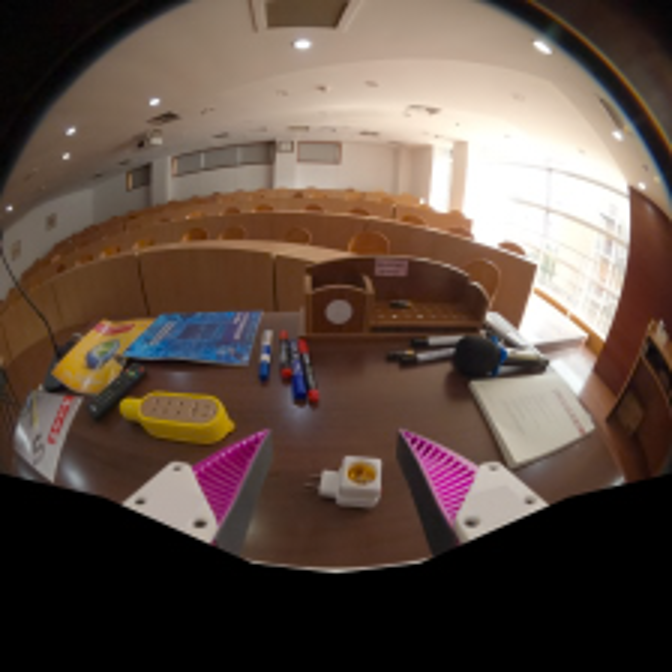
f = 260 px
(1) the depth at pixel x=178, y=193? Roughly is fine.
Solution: It's roughly 547 cm from the lens.
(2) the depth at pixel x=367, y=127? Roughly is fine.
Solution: It's roughly 385 cm from the lens.
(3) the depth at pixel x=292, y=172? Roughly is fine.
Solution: It's roughly 564 cm from the lens.
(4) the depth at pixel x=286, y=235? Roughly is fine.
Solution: It's roughly 238 cm from the lens.
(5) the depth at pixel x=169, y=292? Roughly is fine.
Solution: It's roughly 219 cm from the lens.
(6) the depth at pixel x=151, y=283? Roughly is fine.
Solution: It's roughly 215 cm from the lens.
